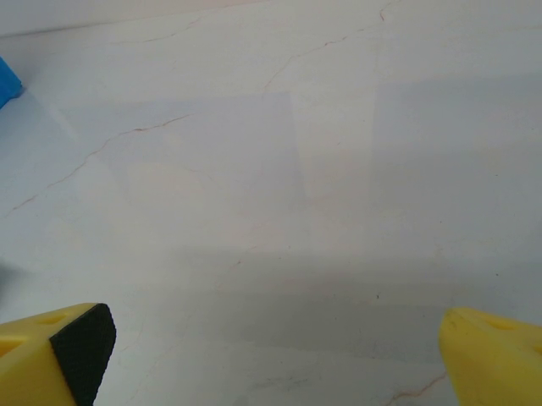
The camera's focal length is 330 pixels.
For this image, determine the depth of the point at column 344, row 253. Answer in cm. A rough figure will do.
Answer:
17 cm.
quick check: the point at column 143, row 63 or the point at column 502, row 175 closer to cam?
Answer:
The point at column 502, row 175.
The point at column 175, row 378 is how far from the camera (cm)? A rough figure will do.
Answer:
15 cm.
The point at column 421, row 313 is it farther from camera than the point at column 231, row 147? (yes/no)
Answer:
No.
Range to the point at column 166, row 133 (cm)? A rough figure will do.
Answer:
27 cm.
